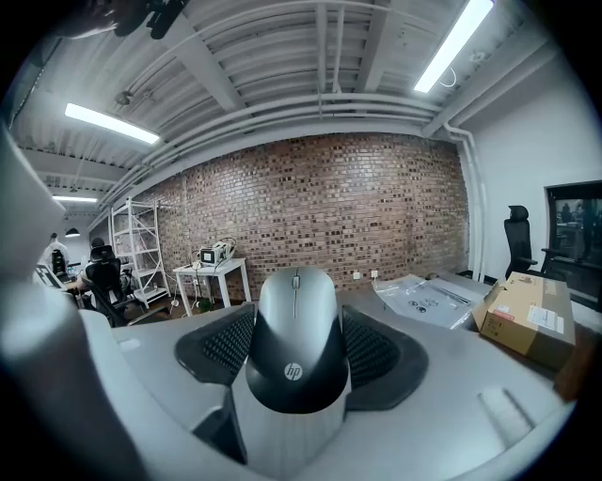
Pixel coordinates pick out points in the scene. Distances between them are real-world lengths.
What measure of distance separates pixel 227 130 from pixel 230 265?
176.3cm

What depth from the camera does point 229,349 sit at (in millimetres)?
61

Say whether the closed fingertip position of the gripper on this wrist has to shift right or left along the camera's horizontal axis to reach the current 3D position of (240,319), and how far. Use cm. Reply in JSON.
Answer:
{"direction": "left", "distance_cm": 3.0}

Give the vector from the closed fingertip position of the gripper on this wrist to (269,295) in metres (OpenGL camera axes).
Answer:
(-0.016, 0.011, 0.009)

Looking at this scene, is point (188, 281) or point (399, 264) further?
point (188, 281)

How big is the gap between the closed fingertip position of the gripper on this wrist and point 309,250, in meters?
1.755

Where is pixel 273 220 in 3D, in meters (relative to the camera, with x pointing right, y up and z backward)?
(-0.369, 0.231, -1.870)

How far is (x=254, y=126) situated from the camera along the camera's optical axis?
5.059 ft

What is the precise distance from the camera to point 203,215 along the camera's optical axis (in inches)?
77.77

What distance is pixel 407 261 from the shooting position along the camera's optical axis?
1.734 meters

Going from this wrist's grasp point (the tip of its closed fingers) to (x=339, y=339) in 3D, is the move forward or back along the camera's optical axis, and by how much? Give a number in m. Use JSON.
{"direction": "back", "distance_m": 0.026}

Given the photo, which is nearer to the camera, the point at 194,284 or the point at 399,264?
the point at 399,264

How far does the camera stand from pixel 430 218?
1.655 meters

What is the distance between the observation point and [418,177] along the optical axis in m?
1.634

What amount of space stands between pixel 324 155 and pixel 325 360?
208.1cm

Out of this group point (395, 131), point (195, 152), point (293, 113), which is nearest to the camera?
point (293, 113)

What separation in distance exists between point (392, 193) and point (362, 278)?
1240mm

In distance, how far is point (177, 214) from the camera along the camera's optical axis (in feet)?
6.694

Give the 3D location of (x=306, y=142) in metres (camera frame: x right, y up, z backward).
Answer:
(0.077, 1.331, -1.758)

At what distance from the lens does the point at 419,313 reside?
0.390 m

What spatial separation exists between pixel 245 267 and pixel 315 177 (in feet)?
5.233

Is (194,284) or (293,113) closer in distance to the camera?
(293,113)

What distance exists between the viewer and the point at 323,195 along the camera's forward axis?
1788 mm

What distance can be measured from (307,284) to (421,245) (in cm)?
238.2

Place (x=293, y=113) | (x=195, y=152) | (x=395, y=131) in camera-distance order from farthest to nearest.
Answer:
(x=195, y=152) > (x=395, y=131) > (x=293, y=113)

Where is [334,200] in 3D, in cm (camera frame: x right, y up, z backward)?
(43.8, 48.0, -178.0)

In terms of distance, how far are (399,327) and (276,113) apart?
6.836 ft
